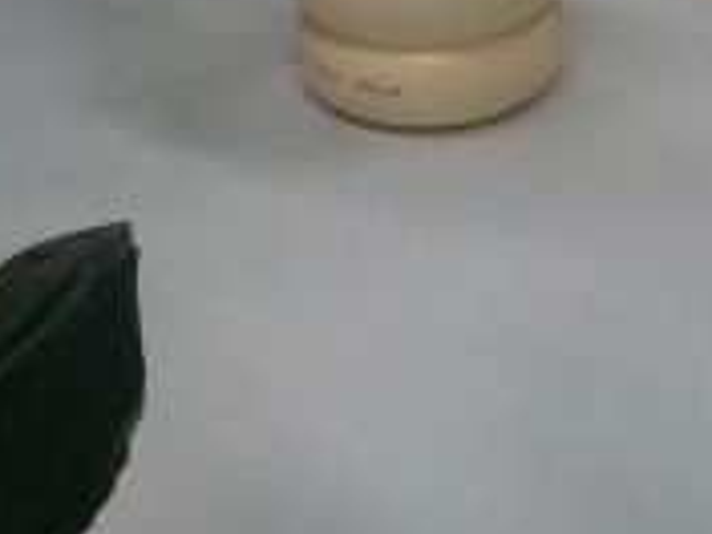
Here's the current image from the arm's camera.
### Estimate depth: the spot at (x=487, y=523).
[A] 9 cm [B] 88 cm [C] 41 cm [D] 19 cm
D

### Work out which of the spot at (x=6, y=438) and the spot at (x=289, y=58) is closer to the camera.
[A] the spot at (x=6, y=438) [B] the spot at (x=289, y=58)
A

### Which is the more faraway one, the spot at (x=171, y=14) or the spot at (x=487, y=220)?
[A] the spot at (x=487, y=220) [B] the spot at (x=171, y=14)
B

